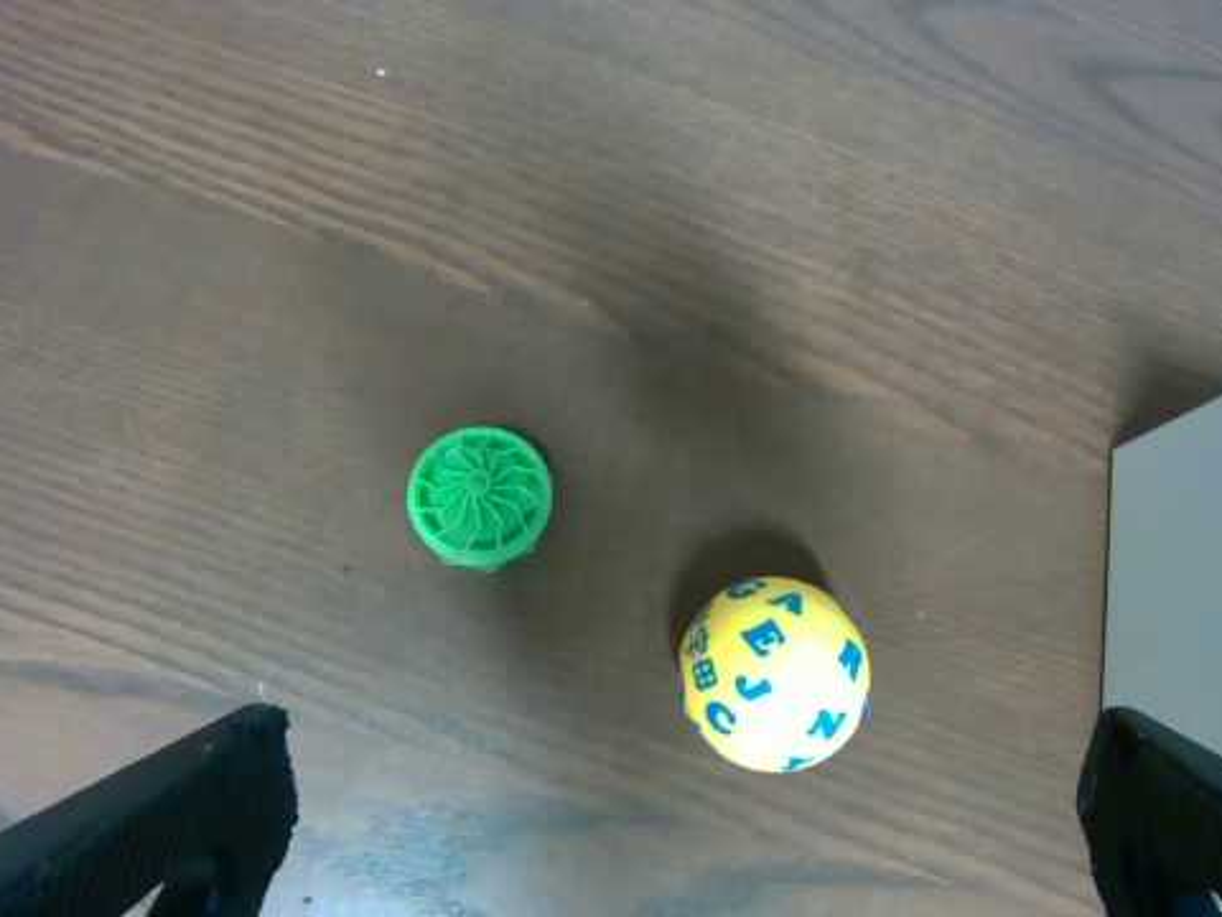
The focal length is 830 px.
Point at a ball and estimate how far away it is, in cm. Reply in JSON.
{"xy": [775, 650], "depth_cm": 26.3}
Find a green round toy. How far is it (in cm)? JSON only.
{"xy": [479, 480], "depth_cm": 30.3}
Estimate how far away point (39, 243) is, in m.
0.328
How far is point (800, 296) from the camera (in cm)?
38.3
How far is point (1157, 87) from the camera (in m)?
0.471
